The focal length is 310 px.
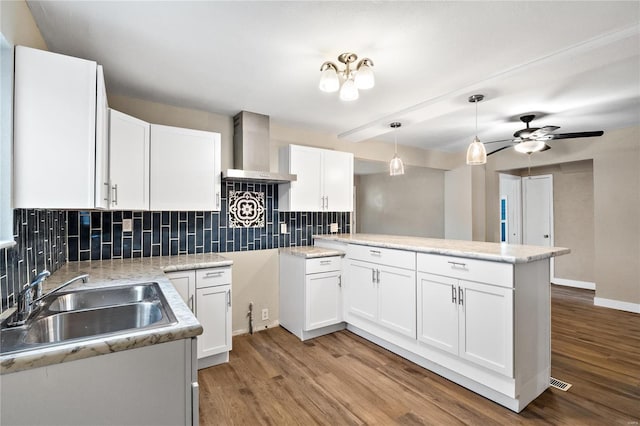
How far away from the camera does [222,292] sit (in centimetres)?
264

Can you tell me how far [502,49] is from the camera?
2.02 metres

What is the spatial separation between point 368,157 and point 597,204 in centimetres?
332

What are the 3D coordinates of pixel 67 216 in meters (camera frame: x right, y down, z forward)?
(-2.09, 0.03, 2.52)

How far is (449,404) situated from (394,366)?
580 millimetres

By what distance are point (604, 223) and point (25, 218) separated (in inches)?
240

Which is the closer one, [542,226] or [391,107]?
[391,107]

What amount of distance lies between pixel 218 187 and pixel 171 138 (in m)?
0.58

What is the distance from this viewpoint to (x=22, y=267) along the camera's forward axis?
1462mm

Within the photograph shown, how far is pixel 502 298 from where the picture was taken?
2.02 metres

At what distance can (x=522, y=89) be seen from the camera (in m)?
2.68

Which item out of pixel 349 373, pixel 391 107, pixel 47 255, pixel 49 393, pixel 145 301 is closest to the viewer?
pixel 49 393

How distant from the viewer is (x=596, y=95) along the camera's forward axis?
2889 mm

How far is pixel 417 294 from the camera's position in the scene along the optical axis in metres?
2.58

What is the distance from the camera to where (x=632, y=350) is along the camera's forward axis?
113 inches

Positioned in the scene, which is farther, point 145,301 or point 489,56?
point 489,56

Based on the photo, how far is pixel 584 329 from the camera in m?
3.42

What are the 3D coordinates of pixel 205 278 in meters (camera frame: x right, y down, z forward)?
(-0.96, 0.55, 2.56)

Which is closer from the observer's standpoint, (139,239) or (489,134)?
(139,239)

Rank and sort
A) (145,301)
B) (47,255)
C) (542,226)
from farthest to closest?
(542,226) → (47,255) → (145,301)

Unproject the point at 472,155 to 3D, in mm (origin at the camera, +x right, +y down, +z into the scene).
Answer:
(1375, -519, 2752)

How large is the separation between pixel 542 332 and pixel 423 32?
2212 mm

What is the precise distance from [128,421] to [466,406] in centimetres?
201
